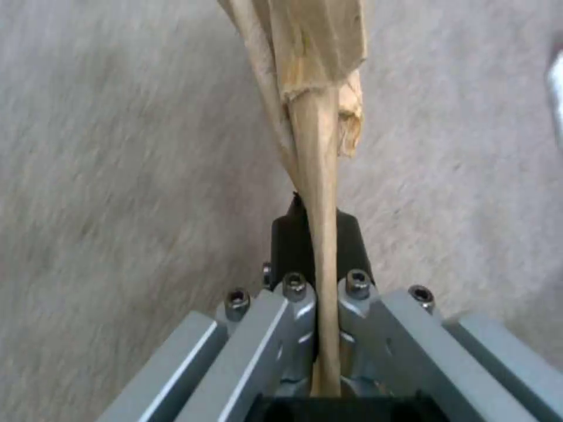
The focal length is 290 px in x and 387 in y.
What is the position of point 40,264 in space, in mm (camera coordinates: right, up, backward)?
(-105, -17, -123)

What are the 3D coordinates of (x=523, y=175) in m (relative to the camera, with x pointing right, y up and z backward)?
(0.248, 0.029, -0.292)

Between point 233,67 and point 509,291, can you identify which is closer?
point 233,67

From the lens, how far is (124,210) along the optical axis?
13.8 cm

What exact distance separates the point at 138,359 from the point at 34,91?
10.3cm

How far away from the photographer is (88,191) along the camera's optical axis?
0.435 feet

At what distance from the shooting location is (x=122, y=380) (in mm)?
131

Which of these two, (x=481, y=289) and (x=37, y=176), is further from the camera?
(x=481, y=289)

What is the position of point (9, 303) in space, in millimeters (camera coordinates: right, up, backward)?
(-113, -28, -118)

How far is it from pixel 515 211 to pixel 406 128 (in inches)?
5.89

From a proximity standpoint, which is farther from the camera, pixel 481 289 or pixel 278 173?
pixel 481 289

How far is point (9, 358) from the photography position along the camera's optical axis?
11.6 cm

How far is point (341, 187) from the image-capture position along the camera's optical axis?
0.195 metres

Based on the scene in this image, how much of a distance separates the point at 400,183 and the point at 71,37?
0.214 metres

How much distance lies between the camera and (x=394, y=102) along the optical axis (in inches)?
8.83

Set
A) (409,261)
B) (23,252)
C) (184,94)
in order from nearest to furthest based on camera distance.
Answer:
1. (23,252)
2. (184,94)
3. (409,261)

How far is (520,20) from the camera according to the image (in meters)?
0.320

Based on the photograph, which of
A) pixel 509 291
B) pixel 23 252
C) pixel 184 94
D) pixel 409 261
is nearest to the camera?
pixel 23 252

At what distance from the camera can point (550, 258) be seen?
29.8 cm

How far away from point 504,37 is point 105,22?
369mm

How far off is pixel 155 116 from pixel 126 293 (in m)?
0.068

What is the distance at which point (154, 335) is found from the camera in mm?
139

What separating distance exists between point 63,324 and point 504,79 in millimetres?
396
